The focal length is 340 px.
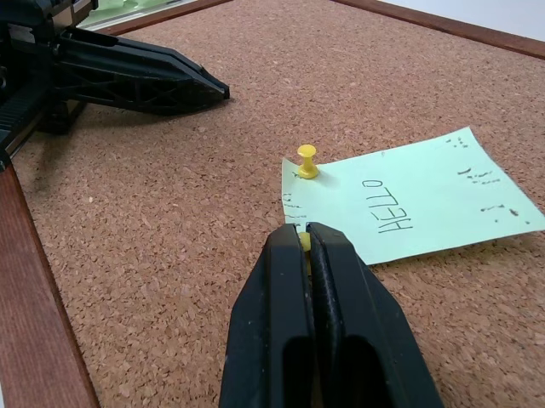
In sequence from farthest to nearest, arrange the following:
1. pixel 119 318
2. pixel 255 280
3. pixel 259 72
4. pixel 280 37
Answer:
pixel 280 37
pixel 259 72
pixel 119 318
pixel 255 280

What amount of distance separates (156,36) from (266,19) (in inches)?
3.40

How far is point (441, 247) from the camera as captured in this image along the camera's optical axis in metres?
0.10

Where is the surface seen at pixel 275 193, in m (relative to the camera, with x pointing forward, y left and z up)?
(0.129, -0.002, 0.004)

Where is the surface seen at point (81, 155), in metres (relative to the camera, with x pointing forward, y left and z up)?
(0.154, 0.088, 0.022)

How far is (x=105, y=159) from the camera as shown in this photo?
0.15 m

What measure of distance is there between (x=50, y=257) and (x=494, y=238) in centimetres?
14.6

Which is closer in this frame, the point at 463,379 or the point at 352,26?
the point at 463,379

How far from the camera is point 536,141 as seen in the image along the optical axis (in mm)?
140

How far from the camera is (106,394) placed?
0.08 m

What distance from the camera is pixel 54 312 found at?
99mm

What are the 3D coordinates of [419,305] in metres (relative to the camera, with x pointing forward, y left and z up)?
(0.095, -0.043, -0.029)

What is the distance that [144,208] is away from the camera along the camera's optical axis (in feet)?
0.42

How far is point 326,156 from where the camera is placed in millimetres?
142

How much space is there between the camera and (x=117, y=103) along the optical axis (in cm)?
15.9

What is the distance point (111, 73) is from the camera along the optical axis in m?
0.15

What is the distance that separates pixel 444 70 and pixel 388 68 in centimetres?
3.0

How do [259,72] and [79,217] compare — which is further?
[259,72]

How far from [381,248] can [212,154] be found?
3.28 inches

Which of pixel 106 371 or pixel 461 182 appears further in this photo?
pixel 461 182

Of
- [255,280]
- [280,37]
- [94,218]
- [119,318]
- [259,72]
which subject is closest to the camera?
[255,280]

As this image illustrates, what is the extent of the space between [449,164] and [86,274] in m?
0.13

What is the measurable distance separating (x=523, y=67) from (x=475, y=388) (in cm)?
18.5
